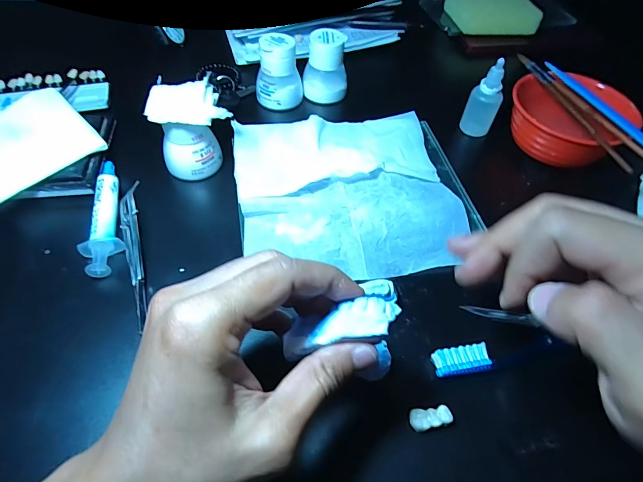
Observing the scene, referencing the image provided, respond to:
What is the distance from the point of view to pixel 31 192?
0.317m

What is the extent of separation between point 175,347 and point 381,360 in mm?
141

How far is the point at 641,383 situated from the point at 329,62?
374mm

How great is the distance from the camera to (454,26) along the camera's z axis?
517 mm

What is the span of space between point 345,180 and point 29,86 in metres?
0.360

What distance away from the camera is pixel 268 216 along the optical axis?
315 millimetres

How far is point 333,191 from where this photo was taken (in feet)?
1.078

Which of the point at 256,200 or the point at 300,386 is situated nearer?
the point at 300,386

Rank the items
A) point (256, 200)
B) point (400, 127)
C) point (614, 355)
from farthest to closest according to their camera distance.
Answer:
point (400, 127), point (256, 200), point (614, 355)

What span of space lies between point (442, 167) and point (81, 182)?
1.034ft

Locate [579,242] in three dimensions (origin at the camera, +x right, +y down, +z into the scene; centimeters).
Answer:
(10.0, 0.1, 15.2)

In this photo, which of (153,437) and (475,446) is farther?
(475,446)

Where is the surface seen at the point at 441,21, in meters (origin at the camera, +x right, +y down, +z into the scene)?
(0.167, -0.307, 0.543)

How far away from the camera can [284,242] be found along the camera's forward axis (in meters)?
0.301

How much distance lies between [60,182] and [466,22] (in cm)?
50.8

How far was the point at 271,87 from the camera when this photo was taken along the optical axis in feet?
1.323

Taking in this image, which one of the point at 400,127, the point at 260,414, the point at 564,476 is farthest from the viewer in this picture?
the point at 400,127

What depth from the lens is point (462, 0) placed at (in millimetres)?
522

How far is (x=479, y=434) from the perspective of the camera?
0.235 meters

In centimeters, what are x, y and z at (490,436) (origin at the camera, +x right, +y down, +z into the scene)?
(10.3, 11.9, 23.5)

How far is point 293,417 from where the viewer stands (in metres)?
0.161

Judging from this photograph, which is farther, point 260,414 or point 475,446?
point 475,446

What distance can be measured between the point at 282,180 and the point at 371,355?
7.39 inches
